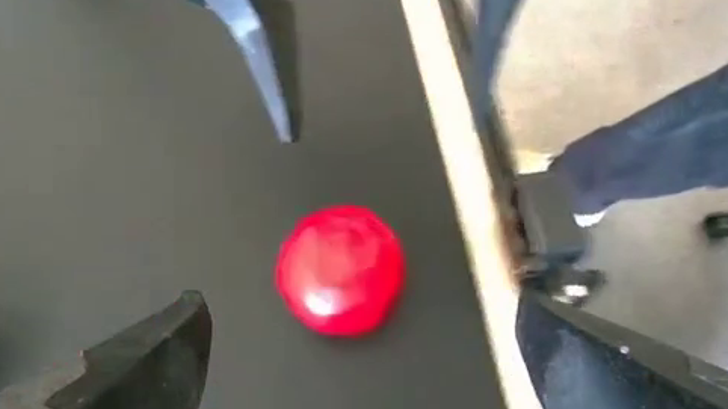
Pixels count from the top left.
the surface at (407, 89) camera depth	35.7 centimetres.
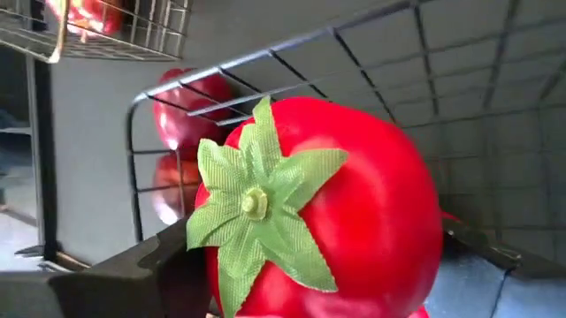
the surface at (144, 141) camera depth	36.4 centimetres.
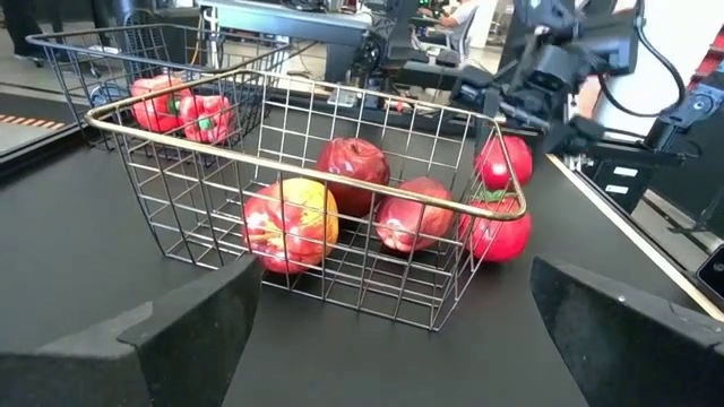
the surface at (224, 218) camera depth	34.9 centimetres.
